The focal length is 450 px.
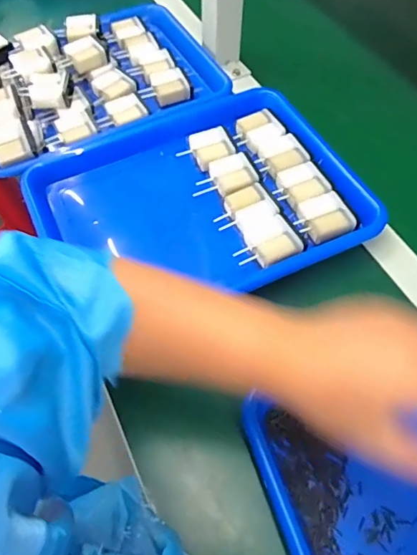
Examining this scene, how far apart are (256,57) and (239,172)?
609 mm

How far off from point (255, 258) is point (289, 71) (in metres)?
0.70

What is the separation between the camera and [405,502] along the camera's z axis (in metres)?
0.37

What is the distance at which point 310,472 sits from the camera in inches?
14.81

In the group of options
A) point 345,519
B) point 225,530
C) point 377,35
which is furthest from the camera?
point 377,35

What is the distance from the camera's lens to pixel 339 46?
94.7 cm

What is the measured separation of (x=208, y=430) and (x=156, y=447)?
0.07 m

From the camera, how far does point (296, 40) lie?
0.95 m

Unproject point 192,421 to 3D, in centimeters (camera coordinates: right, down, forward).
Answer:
(-2.2, 18.1, 58.4)

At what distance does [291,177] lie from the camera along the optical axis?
502 millimetres

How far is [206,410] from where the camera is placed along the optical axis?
0.59 m

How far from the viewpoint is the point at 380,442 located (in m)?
0.26

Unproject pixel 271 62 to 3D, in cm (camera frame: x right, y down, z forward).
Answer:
(13.8, -47.3, 98.5)

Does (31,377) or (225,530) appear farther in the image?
(225,530)

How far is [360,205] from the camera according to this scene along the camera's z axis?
1.556 ft

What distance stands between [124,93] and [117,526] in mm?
496

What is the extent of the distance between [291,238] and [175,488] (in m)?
0.34

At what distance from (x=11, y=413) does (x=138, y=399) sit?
0.37m

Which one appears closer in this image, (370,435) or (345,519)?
(370,435)

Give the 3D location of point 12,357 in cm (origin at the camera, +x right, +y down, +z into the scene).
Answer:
(-10.3, 4.2, 23.5)

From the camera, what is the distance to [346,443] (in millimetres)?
270

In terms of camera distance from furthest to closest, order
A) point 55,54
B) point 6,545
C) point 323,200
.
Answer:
point 55,54 → point 323,200 → point 6,545
